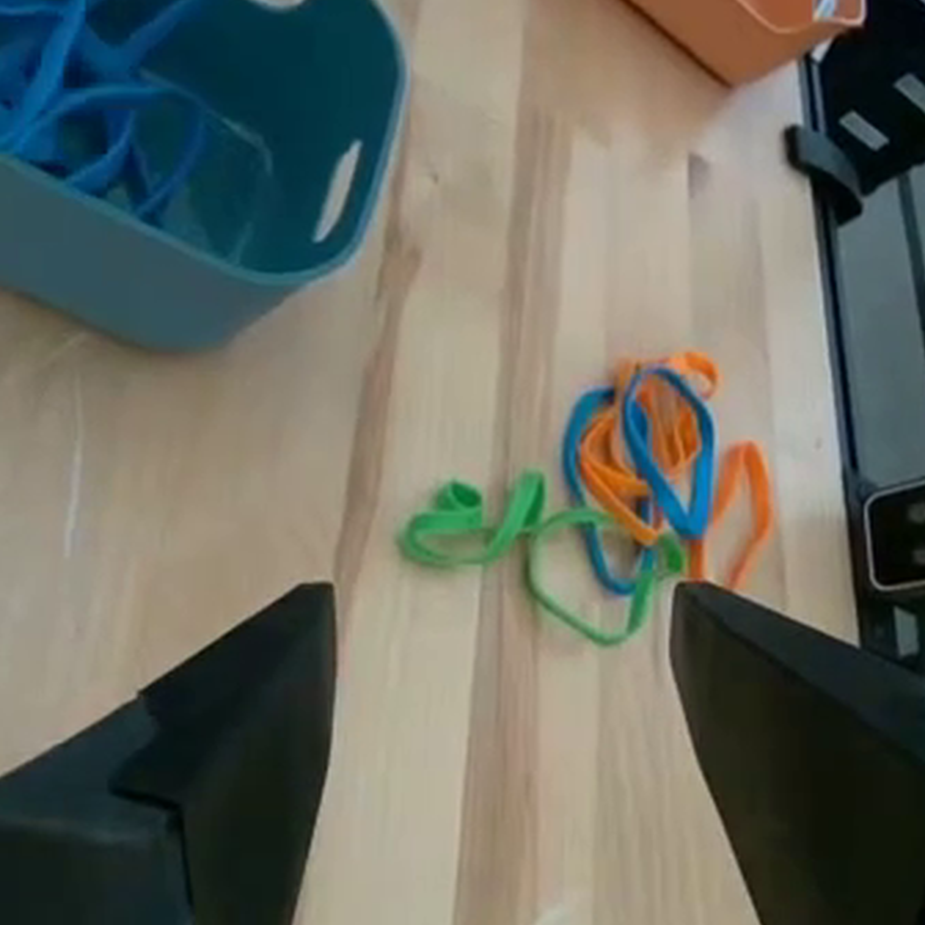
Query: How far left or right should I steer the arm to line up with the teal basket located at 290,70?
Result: Maybe 0.047 metres left.
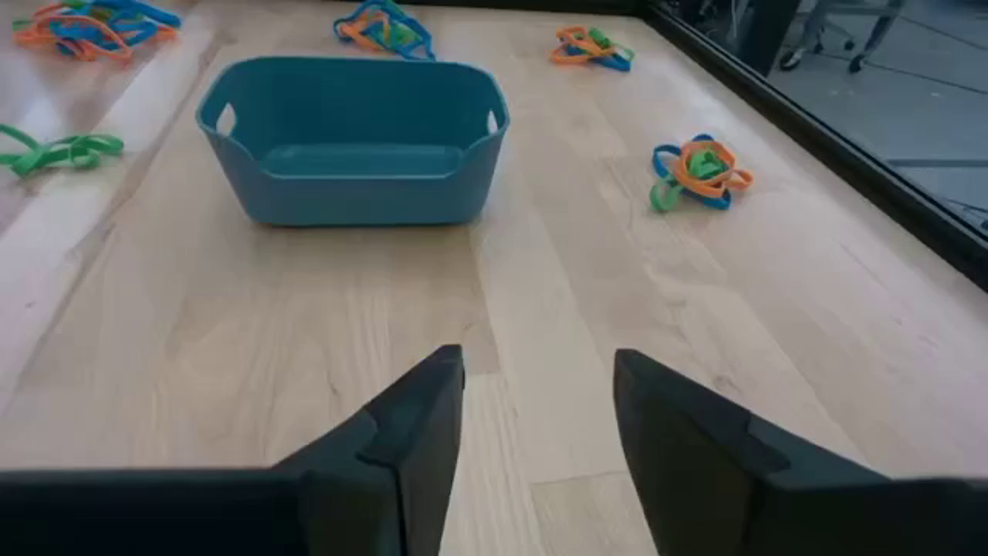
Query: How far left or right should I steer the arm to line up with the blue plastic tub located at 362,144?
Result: Maybe 0.101 metres left.
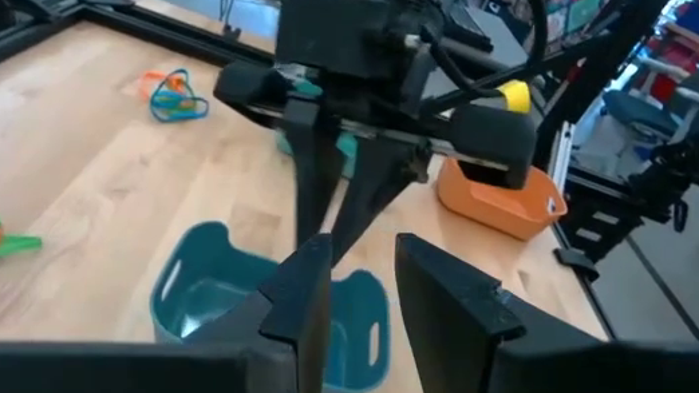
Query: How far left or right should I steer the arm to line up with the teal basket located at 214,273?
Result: Maybe 0.096 metres left.
